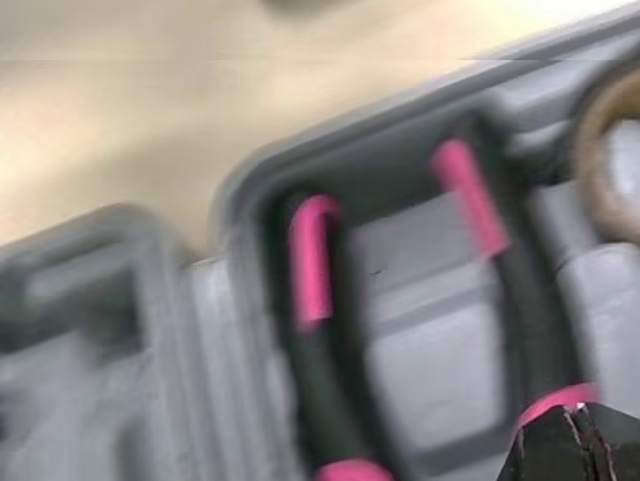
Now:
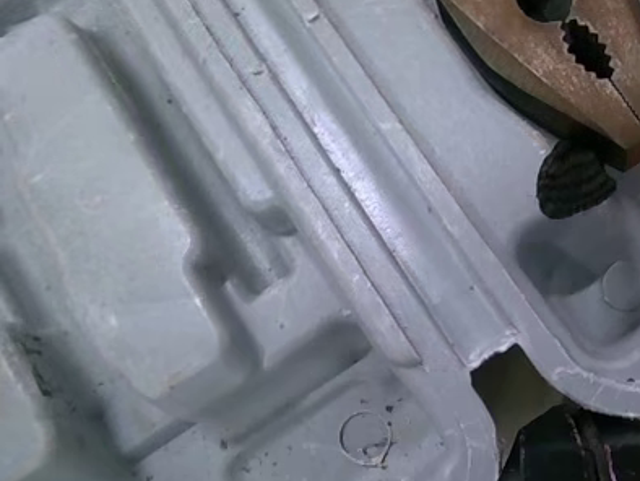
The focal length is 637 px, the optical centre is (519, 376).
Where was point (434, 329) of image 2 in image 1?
out of view
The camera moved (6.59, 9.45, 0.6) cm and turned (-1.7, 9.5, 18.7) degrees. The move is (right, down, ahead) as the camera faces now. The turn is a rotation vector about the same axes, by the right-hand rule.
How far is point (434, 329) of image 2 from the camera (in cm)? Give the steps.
Match in image 1: out of view, so can't triangulate
Estimated depth: about 8.4 cm
